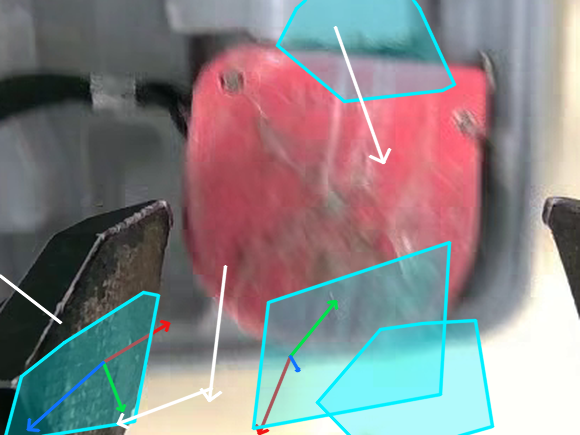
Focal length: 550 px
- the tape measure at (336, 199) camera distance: 10 centimetres
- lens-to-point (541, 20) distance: 11 centimetres
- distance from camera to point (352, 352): 10 centimetres
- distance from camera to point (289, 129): 10 centimetres
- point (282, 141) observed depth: 10 centimetres
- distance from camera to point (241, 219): 10 centimetres
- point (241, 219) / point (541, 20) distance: 7 centimetres
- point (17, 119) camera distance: 11 centimetres
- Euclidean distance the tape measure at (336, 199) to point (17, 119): 6 centimetres
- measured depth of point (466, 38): 11 centimetres
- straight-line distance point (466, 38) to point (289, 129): 4 centimetres
